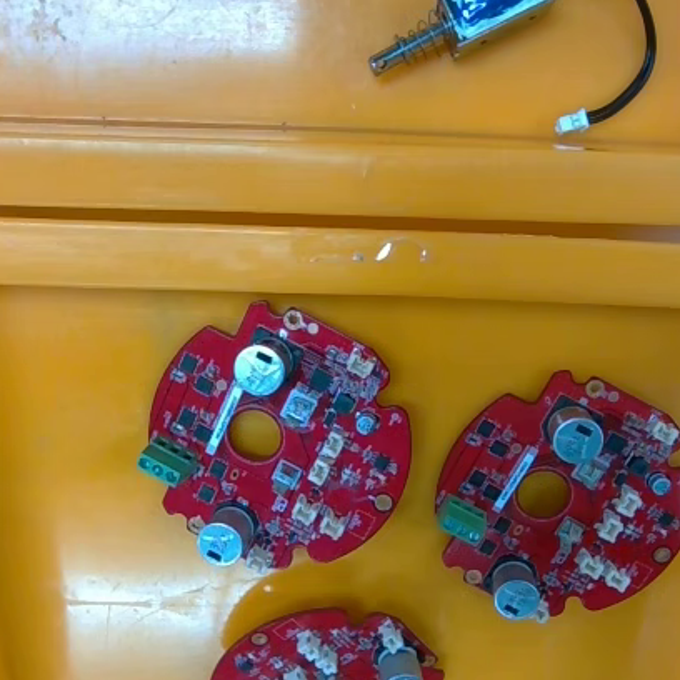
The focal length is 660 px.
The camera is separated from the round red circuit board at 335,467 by 9 in.
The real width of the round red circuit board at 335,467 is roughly 4 in.
